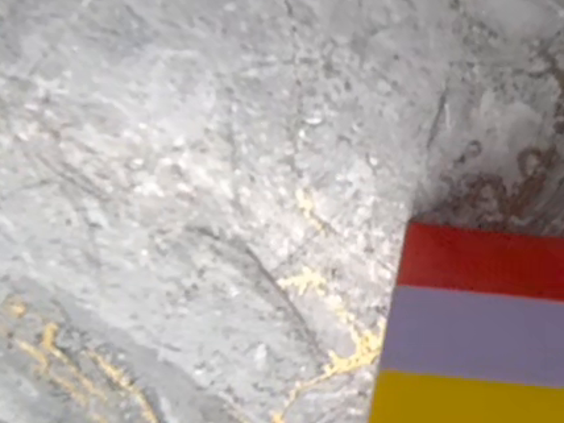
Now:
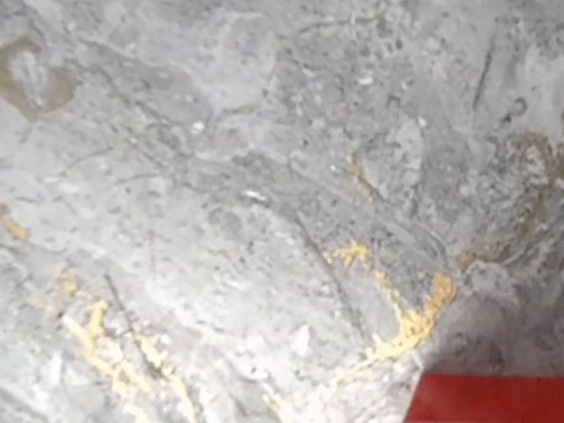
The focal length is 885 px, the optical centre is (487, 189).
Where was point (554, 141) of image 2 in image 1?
[508, 182]
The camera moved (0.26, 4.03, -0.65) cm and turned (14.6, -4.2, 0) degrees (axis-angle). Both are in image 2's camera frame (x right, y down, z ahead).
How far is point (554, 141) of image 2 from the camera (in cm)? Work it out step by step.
Match in image 1: (508, 182)
Lens distortion: small
Corrected for the turn = (508, 182) rotated by (-14.6, 4.2, 0) degrees = (575, 413)
Parallax in y = 413 - 141 = 272 px
Pixels from centre = 413 - 189 = 224 px
Depth = (focal length · move down - pixels from centre · move ahead) / parallax = (885 · 4.03 - 224 · (-0.65)) / 272 = (3566.55 - (-145.6)) / 272 = 3712.15 / 272 = 13.6 cm
